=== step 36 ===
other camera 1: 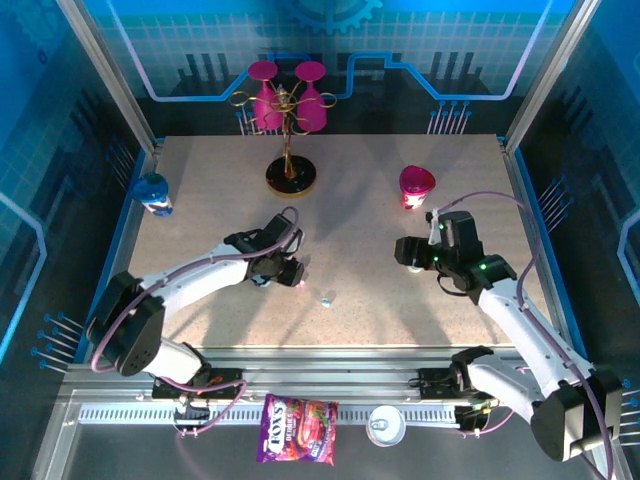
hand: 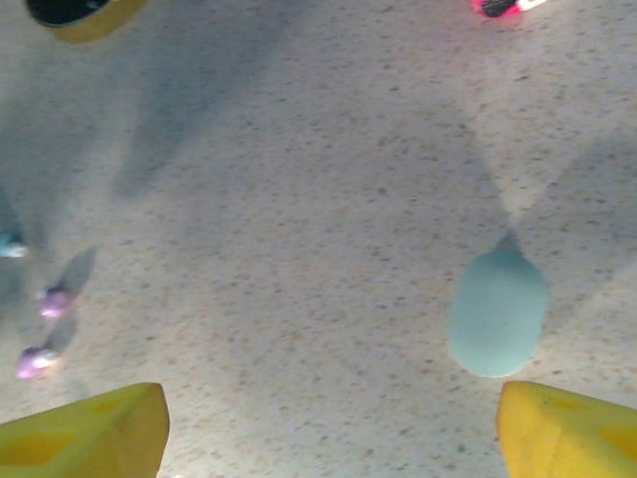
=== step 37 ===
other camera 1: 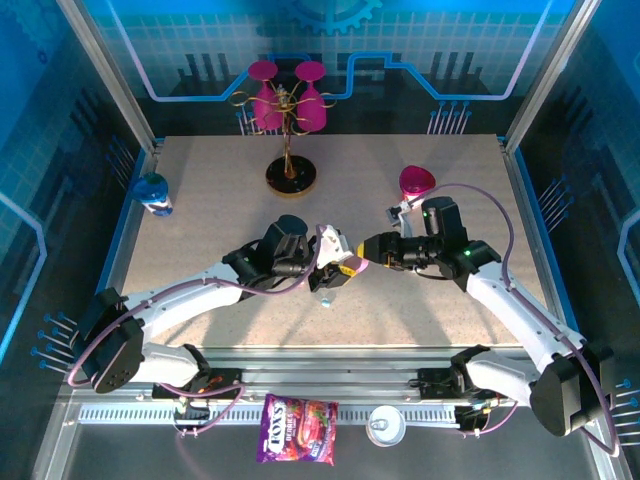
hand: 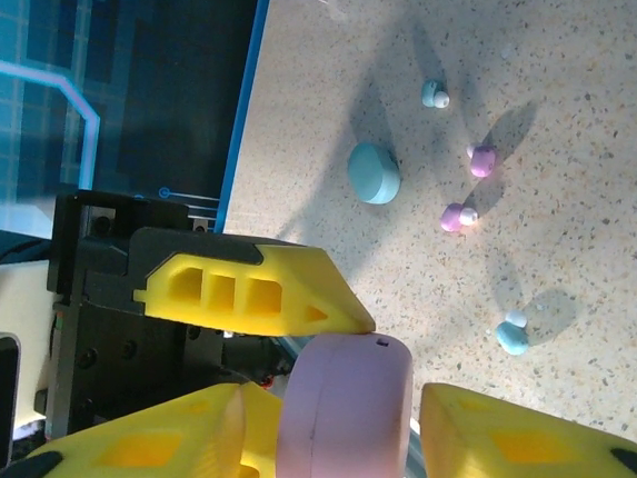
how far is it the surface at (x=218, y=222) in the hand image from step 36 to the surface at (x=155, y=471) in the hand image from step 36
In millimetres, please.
218 millimeters

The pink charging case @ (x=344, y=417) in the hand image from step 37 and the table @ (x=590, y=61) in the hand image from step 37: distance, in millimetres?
262 millimeters

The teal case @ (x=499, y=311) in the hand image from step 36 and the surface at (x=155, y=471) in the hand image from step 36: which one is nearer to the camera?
the surface at (x=155, y=471) in the hand image from step 36

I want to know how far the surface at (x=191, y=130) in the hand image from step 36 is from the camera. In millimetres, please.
324 millimeters

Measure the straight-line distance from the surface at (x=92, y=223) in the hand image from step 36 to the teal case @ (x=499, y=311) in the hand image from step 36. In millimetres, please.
296 millimeters

